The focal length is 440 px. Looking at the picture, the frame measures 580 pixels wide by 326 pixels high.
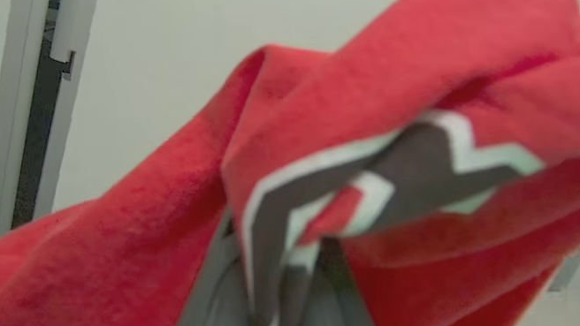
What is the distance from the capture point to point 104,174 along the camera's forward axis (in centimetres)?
54.0

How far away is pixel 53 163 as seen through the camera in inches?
19.82

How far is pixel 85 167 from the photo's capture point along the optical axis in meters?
0.523

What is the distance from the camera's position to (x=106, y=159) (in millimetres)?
532

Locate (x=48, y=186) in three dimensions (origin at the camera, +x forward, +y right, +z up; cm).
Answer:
(51.3, -29.2, -2.9)

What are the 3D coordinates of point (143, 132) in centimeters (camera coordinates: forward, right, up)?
(54.1, -18.6, 3.8)

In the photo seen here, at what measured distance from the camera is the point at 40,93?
468 mm

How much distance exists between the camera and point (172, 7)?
493 millimetres

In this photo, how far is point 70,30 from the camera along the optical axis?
45.3cm

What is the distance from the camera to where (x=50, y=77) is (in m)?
0.465

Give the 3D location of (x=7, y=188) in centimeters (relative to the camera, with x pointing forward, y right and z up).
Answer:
(49.3, -33.1, -3.0)

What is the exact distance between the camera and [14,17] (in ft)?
1.389
